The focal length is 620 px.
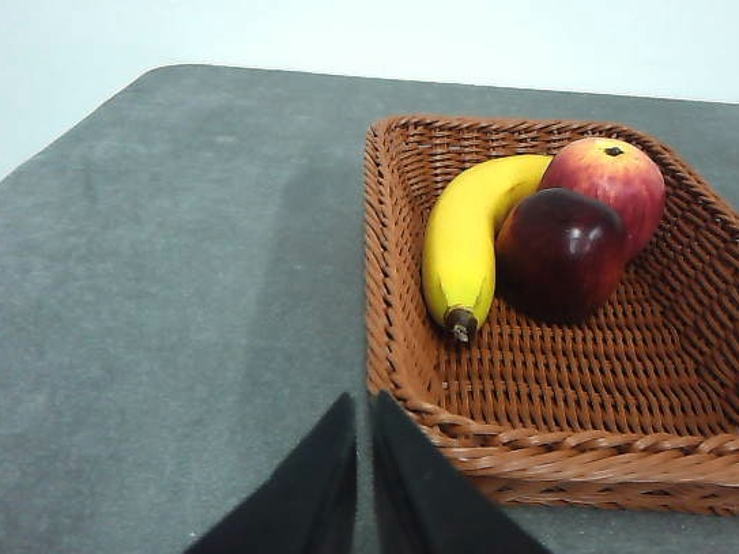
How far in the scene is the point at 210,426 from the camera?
26.9 centimetres

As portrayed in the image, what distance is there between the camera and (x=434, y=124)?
1.389 feet

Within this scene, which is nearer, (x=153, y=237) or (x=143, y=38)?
(x=153, y=237)

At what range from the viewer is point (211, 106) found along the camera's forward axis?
0.60 meters

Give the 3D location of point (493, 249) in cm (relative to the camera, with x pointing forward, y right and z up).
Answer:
(32.4, 6.5, 1.4)

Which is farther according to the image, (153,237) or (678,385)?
(153,237)

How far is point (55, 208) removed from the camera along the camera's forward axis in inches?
16.54

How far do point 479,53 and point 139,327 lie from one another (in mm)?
525

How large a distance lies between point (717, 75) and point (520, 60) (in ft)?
0.73

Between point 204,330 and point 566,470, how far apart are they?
0.20 metres

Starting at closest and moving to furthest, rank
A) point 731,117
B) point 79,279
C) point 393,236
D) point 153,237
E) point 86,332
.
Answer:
1. point 393,236
2. point 86,332
3. point 79,279
4. point 153,237
5. point 731,117

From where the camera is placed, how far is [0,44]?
2.262 feet

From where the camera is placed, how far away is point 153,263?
37.2 cm

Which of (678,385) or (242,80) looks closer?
(678,385)

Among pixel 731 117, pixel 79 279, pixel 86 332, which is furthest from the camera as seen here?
pixel 731 117

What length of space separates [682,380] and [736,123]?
0.48 m

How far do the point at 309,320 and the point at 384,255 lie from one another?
0.254 ft

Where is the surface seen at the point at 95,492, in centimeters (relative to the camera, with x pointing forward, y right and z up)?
(23.9, -10.5, -8.2)

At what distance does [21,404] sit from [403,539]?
245 mm

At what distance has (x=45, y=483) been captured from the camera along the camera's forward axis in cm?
24.1

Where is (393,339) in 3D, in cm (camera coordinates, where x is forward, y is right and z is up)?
(22.5, 0.9, -2.3)

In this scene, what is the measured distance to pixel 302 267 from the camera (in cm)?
37.7

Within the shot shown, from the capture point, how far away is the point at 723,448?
0.637ft
